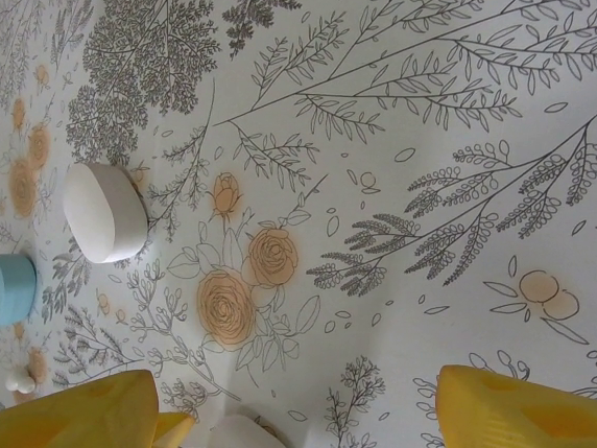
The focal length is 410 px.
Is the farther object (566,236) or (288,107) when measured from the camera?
(288,107)

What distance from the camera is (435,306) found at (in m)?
0.146

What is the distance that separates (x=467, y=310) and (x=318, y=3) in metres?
0.130

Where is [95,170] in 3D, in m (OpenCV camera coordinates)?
(-0.110, -0.029, 0.219)

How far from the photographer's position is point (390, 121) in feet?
0.494

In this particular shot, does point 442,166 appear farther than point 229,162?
No

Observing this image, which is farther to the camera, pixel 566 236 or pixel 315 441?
pixel 315 441

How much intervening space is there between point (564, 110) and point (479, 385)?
0.294 feet

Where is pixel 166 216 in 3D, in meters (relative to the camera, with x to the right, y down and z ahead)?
(-0.072, -0.004, 0.222)

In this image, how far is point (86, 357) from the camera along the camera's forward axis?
0.278 m

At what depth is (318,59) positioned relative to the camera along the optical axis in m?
0.165

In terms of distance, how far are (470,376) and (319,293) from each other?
0.094m

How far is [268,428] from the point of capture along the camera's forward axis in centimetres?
19.2

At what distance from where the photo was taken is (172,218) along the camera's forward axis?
21.9 cm

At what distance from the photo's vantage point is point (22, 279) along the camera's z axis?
298 millimetres

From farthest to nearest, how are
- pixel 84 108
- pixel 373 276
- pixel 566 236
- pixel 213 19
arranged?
pixel 84 108
pixel 213 19
pixel 373 276
pixel 566 236

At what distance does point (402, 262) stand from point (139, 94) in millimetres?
172

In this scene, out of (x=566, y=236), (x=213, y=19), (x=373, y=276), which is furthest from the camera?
(x=213, y=19)

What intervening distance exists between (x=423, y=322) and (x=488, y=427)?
0.079 meters

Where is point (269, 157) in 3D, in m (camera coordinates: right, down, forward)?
(-0.013, -0.030, 0.181)

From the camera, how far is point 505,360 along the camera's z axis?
0.441 ft

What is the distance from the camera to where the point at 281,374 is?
0.186 meters

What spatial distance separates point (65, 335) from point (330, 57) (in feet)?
0.883
